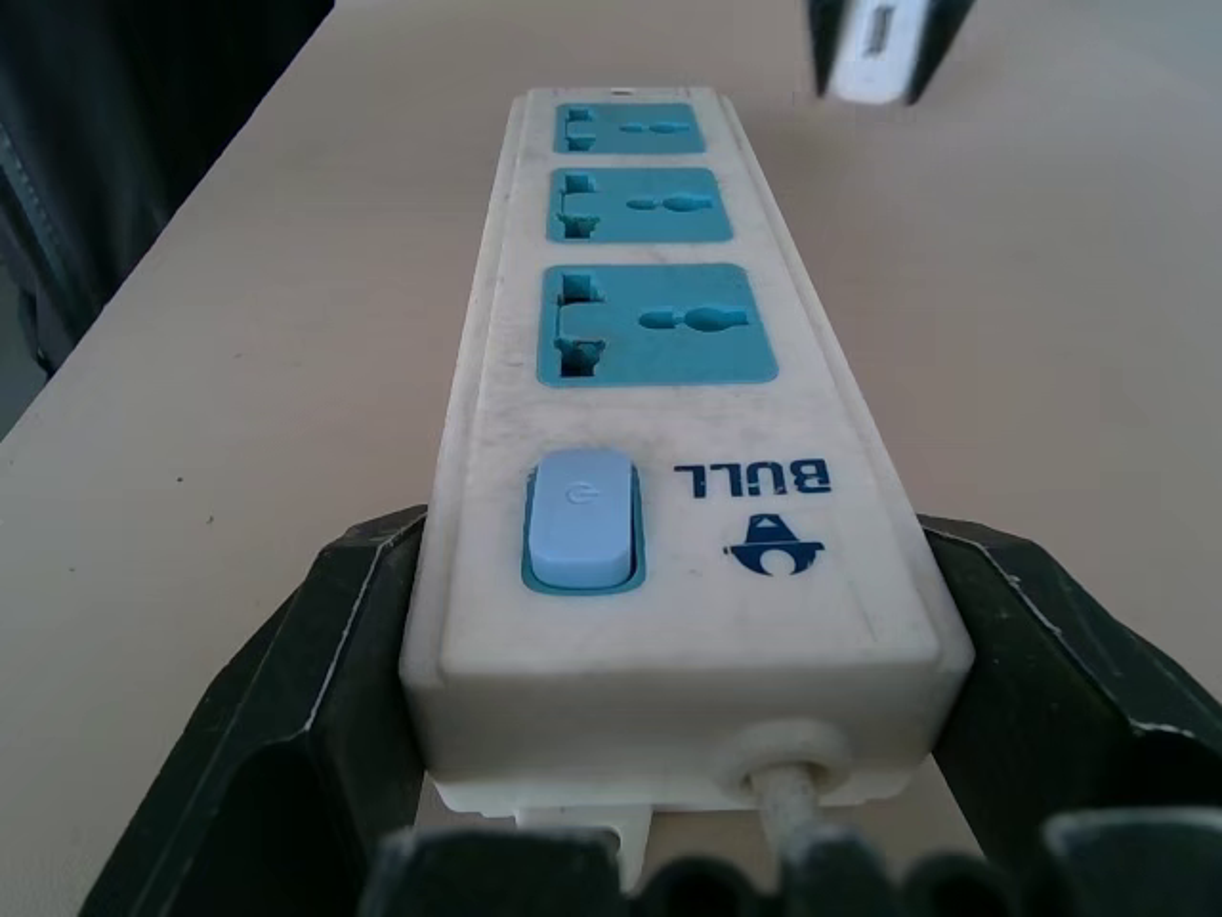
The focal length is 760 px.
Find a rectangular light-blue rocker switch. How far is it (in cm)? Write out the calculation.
Location: (579, 526)
Opposite edges: (529, 519), (632, 519)
Size in the image = 632 - 529 = 103 px
True size: about 1.0 cm
Depth = focal length * true size / size in the image = 760 * 1.0 / 103 = 7.4 cm
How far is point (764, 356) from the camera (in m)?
0.104
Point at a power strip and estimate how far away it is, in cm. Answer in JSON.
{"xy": [680, 593], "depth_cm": 7.4}
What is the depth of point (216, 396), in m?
0.158
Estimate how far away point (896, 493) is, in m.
0.084
